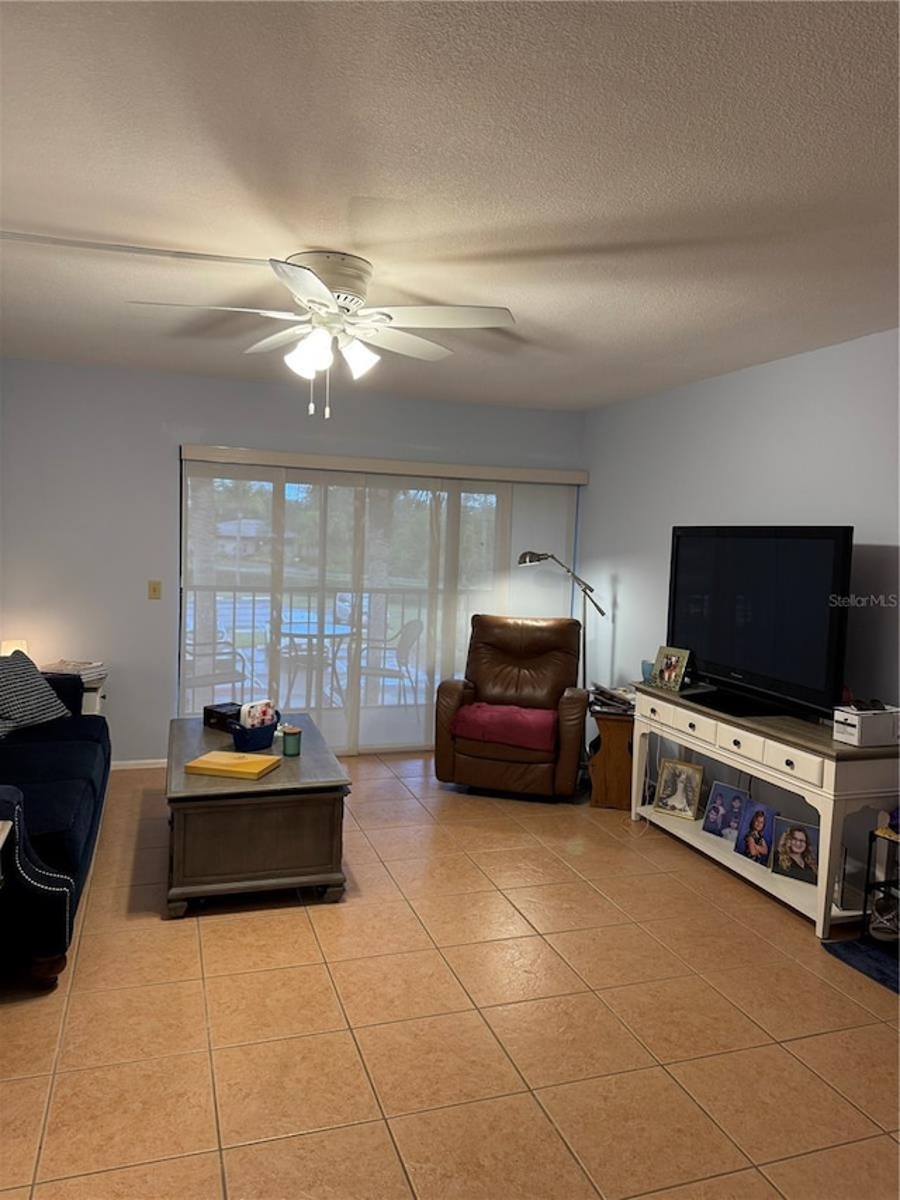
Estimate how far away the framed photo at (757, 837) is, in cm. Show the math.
Opposite edges: (763, 804), (750, 860)
Physical size ≈ 25.5 cm
Size in the image = √((763 - 750)² + (860 - 804)²) = 57 px
Focal length ≈ 830 px
Depth = focal length × physical size / size in the image = 830 × 25.5 / 57 = 371.3 cm
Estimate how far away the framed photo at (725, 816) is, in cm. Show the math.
Opposite edges: (732, 786), (717, 837)
Physical size ≈ 25.4 cm
Size in the image = √((732 - 717)² + (837 - 786)²) = 53 px
Depth = focal length × physical size / size in the image = 830 × 25.4 / 53 = 397.8 cm
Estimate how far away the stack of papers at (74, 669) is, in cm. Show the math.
Opposite edges: (41, 670), (107, 672)
Physical size ≈ 36.6 cm
Size in the image = √((107 - 41)² + (672 - 670)²) = 66 px
Depth = focal length × physical size / size in the image = 830 × 36.6 / 66 = 460.3 cm
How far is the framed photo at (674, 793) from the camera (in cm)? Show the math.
Opposite edges: (686, 762), (676, 817)
Physical size ≈ 28.8 cm
Size in the image = √((686 - 676)² + (817 - 762)²) = 56 px
Depth = focal length × physical size / size in the image = 830 × 28.8 / 56 = 426.9 cm
